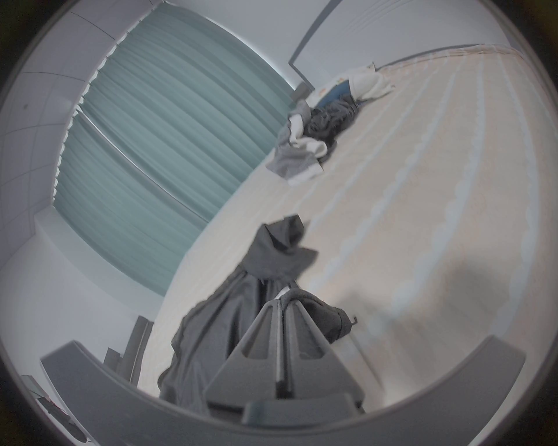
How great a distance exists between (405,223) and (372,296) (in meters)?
0.078

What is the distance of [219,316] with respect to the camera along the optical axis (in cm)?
25.2

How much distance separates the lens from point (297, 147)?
32.6 centimetres

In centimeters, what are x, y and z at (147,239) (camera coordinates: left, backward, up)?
(168.8, -155.2, -20.9)

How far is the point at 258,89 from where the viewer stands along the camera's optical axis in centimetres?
120.6

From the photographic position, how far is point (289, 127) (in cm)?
34.3

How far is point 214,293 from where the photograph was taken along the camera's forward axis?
1.004 ft

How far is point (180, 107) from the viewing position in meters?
1.087

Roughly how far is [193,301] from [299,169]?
496 mm

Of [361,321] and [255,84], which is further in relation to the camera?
[255,84]

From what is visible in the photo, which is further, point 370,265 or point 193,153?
point 193,153

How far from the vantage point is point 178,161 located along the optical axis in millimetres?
1312

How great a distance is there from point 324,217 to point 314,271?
84 mm

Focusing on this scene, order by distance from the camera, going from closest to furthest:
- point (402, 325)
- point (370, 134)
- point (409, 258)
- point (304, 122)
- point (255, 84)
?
1. point (402, 325)
2. point (409, 258)
3. point (370, 134)
4. point (304, 122)
5. point (255, 84)

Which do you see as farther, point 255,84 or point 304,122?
point 255,84

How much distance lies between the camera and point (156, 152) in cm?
120.8

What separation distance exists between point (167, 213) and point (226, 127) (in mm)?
1152

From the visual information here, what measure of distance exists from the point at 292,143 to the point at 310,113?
0.110 metres

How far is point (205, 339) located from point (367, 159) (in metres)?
0.448

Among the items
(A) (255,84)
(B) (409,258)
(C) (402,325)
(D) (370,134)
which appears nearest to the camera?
(C) (402,325)

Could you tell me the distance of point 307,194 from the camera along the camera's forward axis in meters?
0.296

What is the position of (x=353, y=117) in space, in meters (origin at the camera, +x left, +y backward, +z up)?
(-0.217, -0.350, 0.303)

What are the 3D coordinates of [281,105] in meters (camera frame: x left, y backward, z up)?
(-0.029, -1.334, 1.233)
